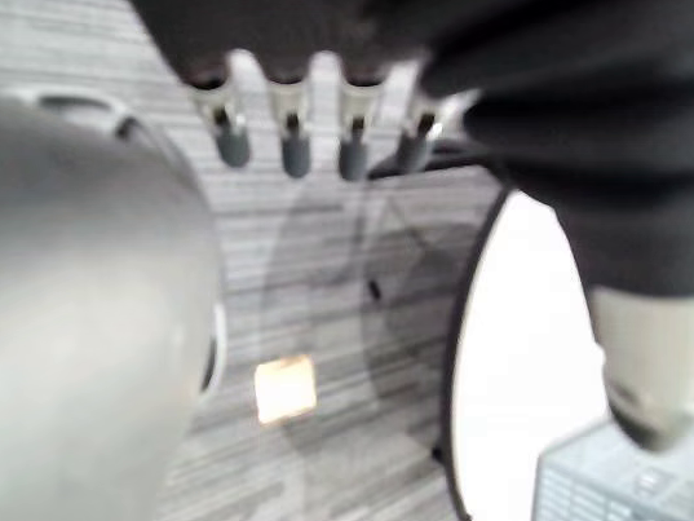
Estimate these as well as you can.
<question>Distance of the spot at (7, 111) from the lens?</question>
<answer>99mm</answer>
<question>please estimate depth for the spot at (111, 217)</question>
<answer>106mm</answer>
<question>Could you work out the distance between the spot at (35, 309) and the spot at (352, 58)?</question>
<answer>87mm</answer>
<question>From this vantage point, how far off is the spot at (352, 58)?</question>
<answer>81mm</answer>
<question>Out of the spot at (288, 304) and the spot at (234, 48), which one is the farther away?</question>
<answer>the spot at (288, 304)</answer>
